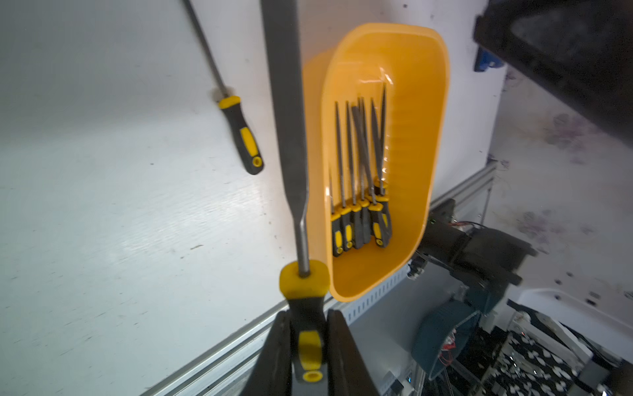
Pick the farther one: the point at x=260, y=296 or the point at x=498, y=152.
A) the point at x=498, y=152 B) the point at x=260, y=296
A)
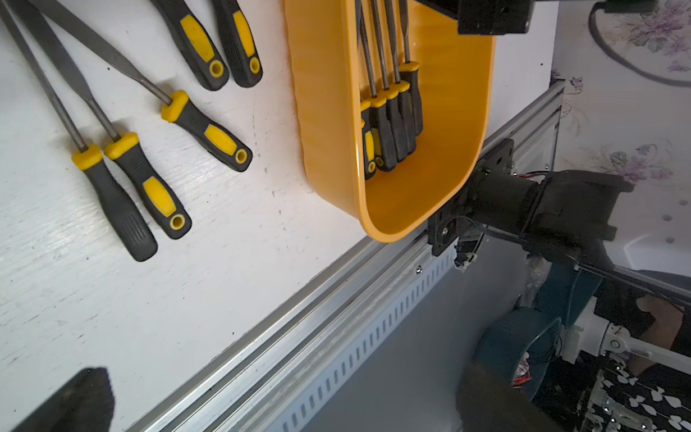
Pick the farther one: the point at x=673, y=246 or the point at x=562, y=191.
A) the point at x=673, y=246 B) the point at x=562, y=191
B)
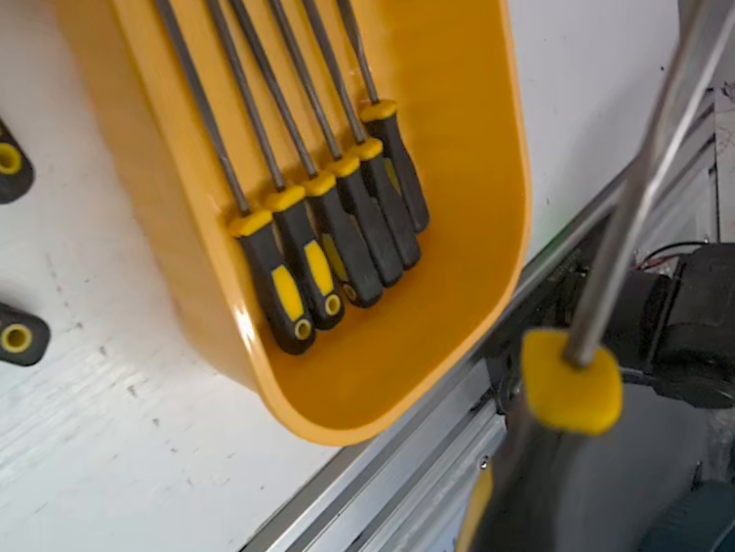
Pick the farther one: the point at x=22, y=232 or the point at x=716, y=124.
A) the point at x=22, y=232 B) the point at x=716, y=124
B)
